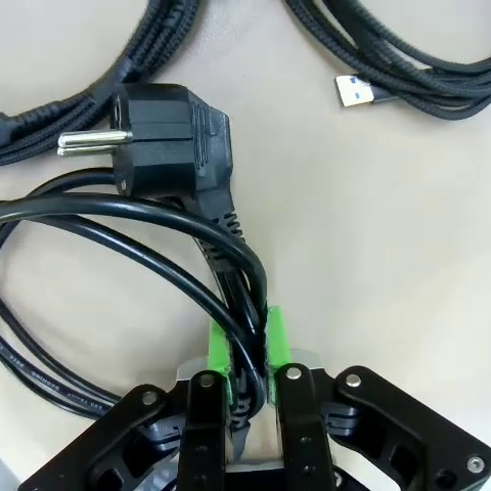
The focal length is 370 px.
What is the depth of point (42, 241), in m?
0.169
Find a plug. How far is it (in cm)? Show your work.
Location: (167, 142)
Endpoints: (146, 197), (185, 87)
Size in pixels = sqrt((185 - 146)**2 + (197 - 87)**2) = 117 px
Physical size ~ 3.7 cm
Distance = focal length * physical size / size in pixels = 370 * 3.7 / 117 = 11.7 cm
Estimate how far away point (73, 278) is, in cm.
17.6
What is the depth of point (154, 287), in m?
0.174
